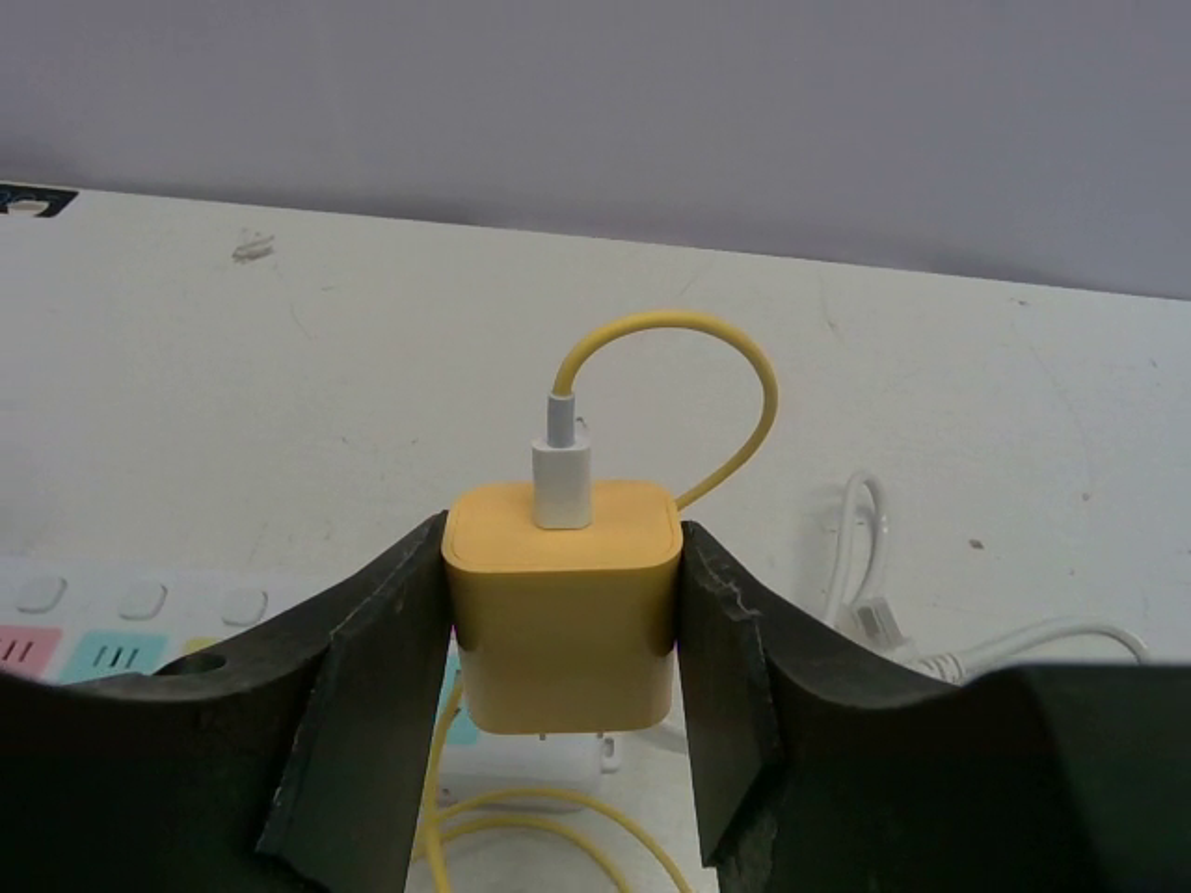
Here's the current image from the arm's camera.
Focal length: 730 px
Input: If the yellow plug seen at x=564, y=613 were pushed toward the right edge of the photo, would it get horizontally farther from the white power strip?
Output: Yes
Input: Coming at the yellow plug from the side opposite the white power strip: is that the right or left in the camera image?
Output: Right
Input: If the two objects were slid sideways until they lined up along the camera's line of sight, which would be blocked from view, the yellow plug or the white power strip?
Output: The white power strip
Input: Under the rule 'ignore the yellow plug unless it is the nearer of it and the white power strip to the lens', is the yellow plug ignored?
Output: No
